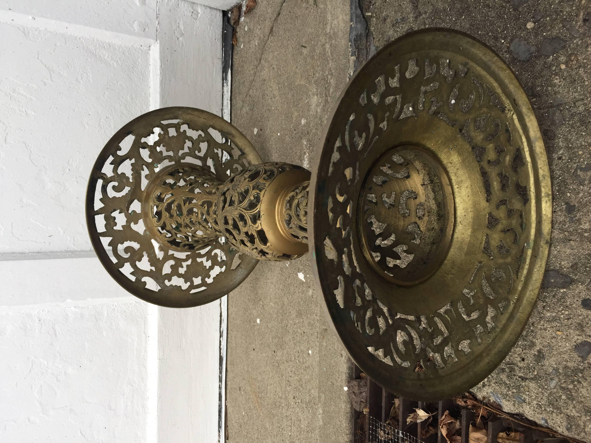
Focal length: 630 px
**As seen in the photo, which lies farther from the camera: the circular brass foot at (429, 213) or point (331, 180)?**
the circular brass foot at (429, 213)

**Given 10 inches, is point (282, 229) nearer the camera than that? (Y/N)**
N

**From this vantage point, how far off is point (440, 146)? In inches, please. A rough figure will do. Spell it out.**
twenty-three inches

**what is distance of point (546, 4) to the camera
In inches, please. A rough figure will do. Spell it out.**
twenty-three inches

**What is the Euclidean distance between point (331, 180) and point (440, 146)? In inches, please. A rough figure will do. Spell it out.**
six inches

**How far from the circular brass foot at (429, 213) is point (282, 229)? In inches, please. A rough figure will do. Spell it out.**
six inches

